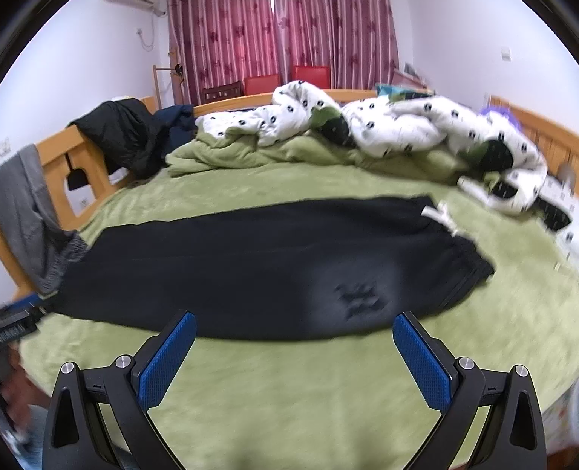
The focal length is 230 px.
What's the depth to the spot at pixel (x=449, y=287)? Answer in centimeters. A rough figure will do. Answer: Around 30cm.
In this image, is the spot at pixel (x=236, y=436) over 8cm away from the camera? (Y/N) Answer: Y.
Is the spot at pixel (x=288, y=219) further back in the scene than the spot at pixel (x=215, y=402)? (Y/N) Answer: Y.
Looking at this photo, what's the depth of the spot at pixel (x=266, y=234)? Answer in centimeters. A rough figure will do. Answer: Around 48cm.
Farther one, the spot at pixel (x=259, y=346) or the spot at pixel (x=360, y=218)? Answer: The spot at pixel (x=360, y=218).
